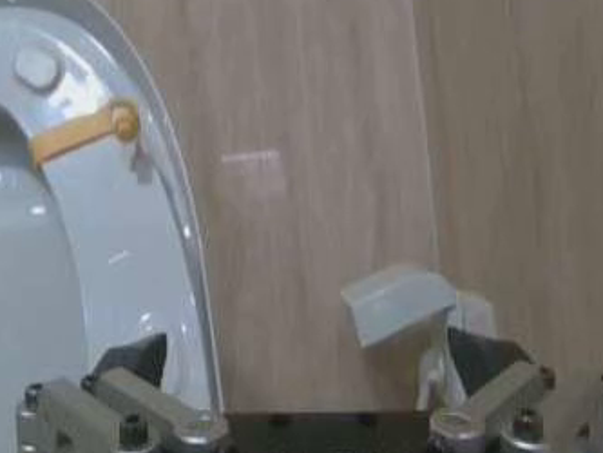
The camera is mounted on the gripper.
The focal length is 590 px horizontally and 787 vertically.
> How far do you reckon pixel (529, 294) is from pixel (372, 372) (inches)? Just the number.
8.3
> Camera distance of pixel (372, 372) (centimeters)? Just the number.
72.9
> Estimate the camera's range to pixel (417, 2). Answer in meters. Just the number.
0.779
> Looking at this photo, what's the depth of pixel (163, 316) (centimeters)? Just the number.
39.4
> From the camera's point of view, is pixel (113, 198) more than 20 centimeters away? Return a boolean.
true
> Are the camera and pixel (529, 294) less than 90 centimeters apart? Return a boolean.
true
